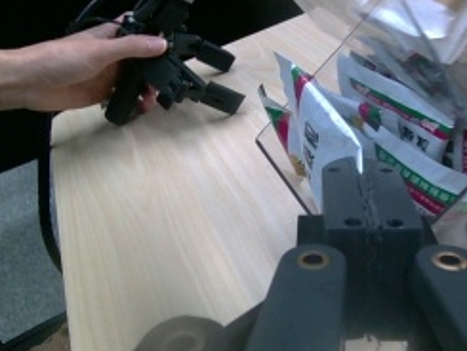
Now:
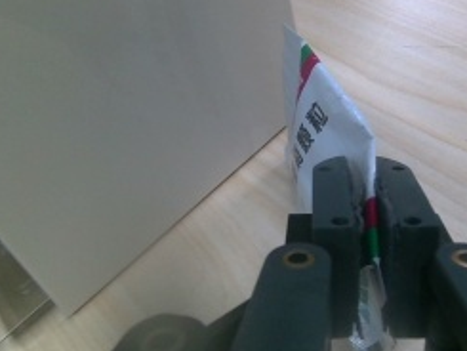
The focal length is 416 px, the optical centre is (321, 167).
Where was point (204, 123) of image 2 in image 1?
out of view
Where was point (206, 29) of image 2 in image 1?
out of view
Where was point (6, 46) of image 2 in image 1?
out of view
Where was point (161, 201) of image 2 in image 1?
out of view
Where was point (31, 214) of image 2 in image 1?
out of view
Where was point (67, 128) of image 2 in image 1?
out of view
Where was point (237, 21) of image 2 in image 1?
out of view
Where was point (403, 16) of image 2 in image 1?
out of view
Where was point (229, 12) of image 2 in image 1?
out of view
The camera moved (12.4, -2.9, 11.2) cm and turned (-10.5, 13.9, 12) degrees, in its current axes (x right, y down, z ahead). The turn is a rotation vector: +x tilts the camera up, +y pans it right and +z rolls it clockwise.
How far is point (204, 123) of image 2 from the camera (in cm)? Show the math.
Same point in image 1: out of view, so can't triangulate
Estimated depth: about 14.5 cm
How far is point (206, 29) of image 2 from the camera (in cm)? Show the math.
Same point in image 1: out of view, so can't triangulate
Estimated depth: about 12.4 cm
